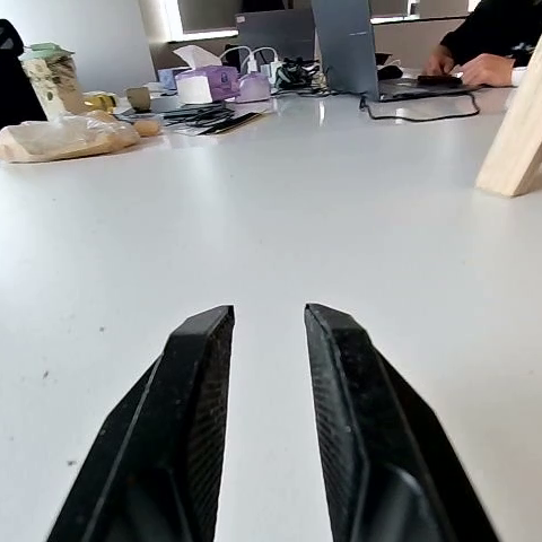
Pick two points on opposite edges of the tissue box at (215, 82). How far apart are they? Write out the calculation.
True span ≈ 15.1 cm
Endpoints: (177, 91), (237, 78)
Apparent span = √((237 - 177)² + (91 - 78)²) = 61 px
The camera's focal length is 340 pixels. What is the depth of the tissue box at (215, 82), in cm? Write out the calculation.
Distance from the camera = focal length × true span / apparent span = 340 × 15.1 / 61 = 84.2 cm
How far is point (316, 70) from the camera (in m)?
0.958
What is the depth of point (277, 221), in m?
0.292
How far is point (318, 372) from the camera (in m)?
0.078
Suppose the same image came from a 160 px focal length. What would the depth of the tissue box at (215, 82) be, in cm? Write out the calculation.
Distance from the camera = focal length × true span / apparent span = 160 × 15.1 / 61 = 39.6 cm
